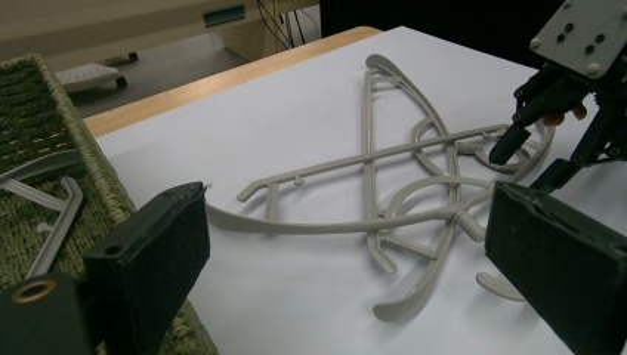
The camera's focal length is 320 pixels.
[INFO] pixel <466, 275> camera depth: 254 millimeters.
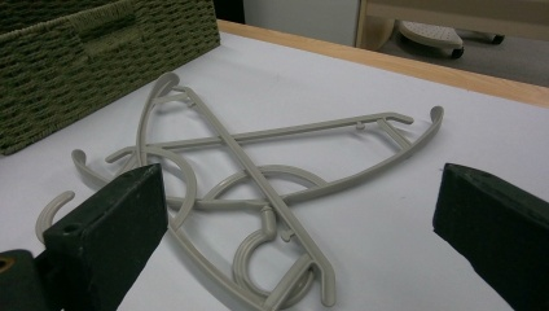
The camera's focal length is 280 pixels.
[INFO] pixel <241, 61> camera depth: 483 millimeters.
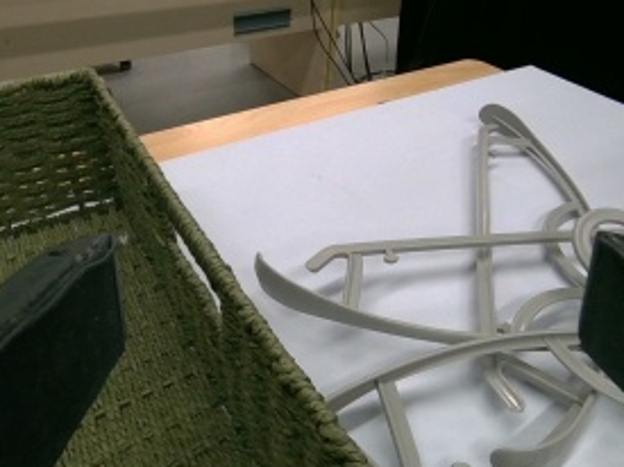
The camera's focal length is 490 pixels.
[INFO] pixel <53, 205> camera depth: 376 millimeters.
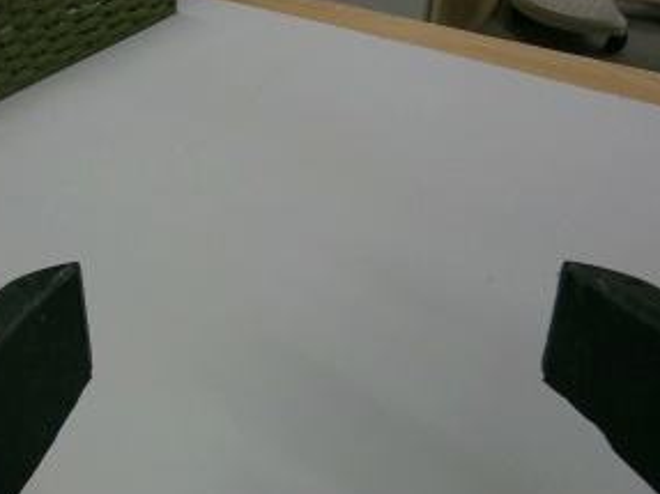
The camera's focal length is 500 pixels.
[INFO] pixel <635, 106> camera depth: 380 millimeters.
